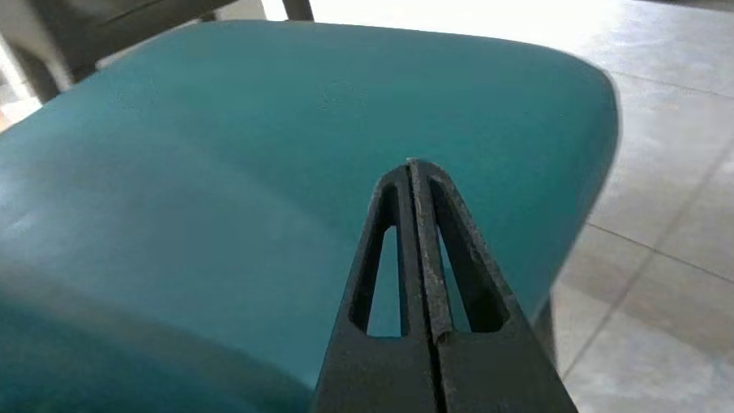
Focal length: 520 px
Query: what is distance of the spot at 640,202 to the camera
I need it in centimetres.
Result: 107.2 centimetres, roughly.
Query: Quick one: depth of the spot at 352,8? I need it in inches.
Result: That's 88.7 inches.
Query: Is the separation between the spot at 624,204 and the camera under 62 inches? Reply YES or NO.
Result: YES
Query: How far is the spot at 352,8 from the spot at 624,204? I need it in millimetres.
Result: Somewhere around 1570 millimetres.
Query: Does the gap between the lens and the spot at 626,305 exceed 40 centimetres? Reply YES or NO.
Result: YES
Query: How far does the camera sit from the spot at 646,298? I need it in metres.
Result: The spot at 646,298 sits about 0.894 metres away.
